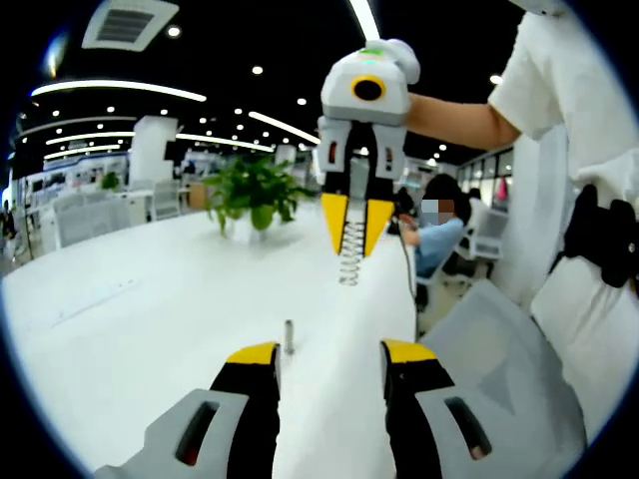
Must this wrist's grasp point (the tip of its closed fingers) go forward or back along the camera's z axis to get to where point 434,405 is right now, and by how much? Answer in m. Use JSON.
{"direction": "back", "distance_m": 0.069}

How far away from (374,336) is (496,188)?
15.553 feet

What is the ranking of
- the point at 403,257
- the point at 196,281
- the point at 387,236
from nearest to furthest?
the point at 196,281, the point at 403,257, the point at 387,236

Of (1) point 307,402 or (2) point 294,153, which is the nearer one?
(1) point 307,402

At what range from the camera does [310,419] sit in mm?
175

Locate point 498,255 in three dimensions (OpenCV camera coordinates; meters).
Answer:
(1.846, 0.125, 1.724)

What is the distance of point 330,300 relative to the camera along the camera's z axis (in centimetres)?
43.0

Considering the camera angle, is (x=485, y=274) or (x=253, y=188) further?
(x=485, y=274)

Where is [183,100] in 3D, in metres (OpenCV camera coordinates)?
(-3.296, -3.309, 3.165)

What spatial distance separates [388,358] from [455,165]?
22.503ft

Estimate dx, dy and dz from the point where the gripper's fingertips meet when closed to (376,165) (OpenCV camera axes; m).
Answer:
(0.040, -0.127, 0.056)

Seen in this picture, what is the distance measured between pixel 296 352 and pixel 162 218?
3.062 metres

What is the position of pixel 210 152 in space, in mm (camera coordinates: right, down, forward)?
(-3303, -2611, 4944)

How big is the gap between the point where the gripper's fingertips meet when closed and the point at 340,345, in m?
0.216

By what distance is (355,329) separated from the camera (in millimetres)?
347

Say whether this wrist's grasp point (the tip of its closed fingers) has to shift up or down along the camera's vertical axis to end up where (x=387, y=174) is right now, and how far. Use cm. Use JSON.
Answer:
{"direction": "up", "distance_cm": 11.8}

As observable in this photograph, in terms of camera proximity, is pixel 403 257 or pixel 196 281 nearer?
pixel 196 281

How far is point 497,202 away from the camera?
208.5 centimetres

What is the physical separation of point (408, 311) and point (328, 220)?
340mm

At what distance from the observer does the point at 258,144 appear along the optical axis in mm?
5508

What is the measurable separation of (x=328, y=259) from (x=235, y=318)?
1.214 feet

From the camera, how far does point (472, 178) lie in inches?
174.36

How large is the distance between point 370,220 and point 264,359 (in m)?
0.126

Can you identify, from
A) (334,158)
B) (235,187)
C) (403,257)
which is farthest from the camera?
(403,257)

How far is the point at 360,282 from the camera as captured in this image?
52.6 centimetres

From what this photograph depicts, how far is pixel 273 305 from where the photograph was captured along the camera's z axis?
388 mm

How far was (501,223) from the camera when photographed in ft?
5.535
